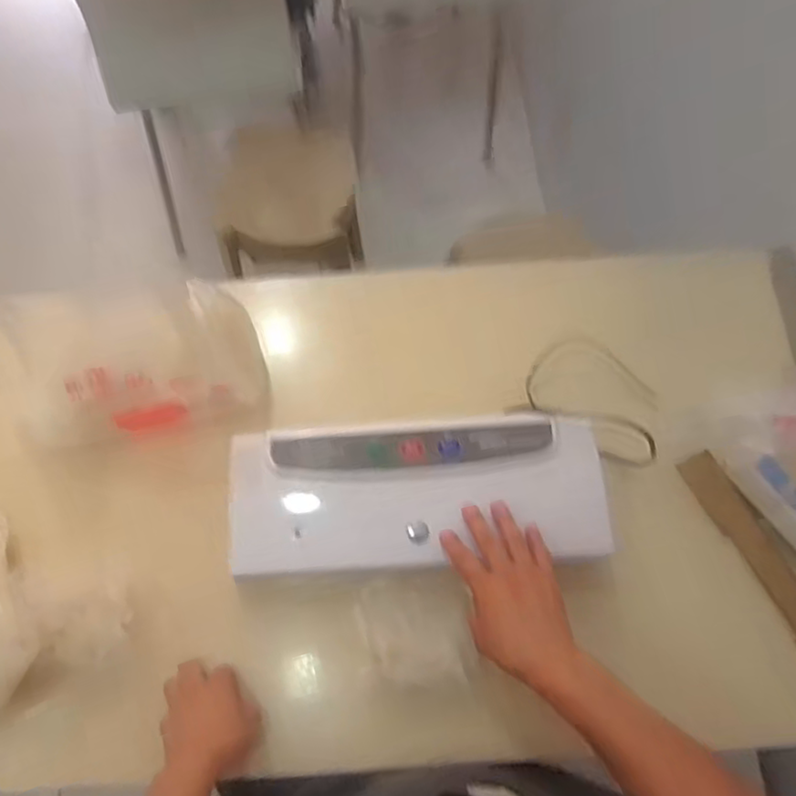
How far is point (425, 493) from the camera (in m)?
0.649
